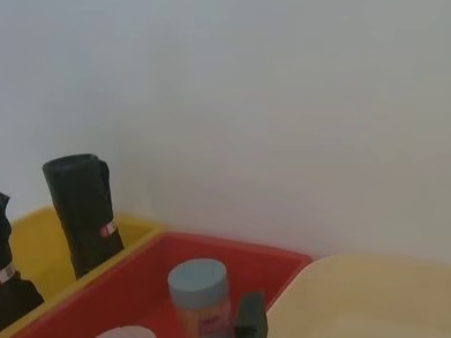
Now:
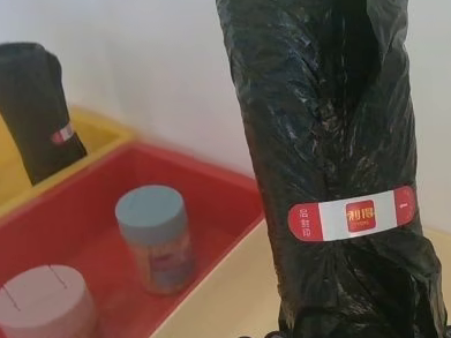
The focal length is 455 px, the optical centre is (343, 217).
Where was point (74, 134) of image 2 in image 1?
[116, 229]
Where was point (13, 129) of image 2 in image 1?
[68, 226]
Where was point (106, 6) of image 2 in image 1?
[144, 121]
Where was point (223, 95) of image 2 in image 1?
[247, 180]
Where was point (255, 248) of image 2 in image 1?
[293, 300]
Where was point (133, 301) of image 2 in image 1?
out of view
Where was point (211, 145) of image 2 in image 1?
[236, 227]
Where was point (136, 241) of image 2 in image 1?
[188, 305]
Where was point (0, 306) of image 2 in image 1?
out of view
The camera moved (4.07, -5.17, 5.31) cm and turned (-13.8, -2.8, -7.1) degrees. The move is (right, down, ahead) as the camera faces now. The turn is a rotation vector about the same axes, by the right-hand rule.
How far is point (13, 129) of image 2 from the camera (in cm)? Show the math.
In image 1: (68, 226)
Lens distortion: too large to triangulate
Depth ≈ 37.0 cm
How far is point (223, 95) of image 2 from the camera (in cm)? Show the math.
In image 1: (247, 180)
Lens distortion: small
Corrected for the turn = (247, 180) rotated by (13.8, 2.8, 7.1) degrees = (278, 55)
Parallax in x = 278 - 223 = 55 px
Pixels from centre = 278 - 343 = -65 px
Depth = (focal length × move right - pixels from centre × move ahead) / parallax = (455 × 4.07 - (-65) × 5.31) / 55 = (1851.85 - (-345.15)) / 55 = 2197 / 55 = 39.9 cm
